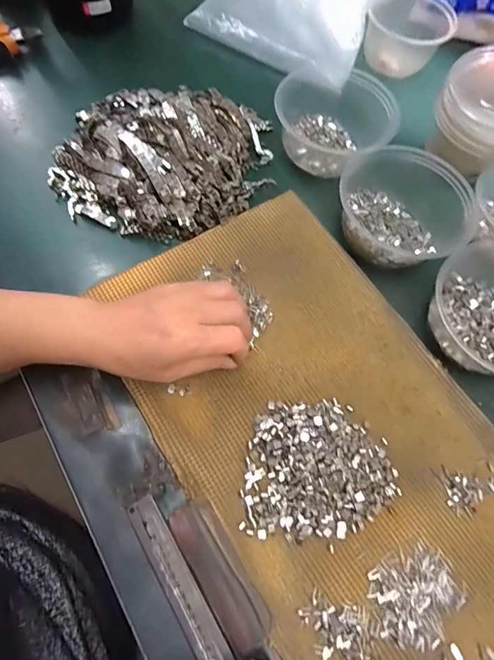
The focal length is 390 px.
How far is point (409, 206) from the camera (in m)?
0.375
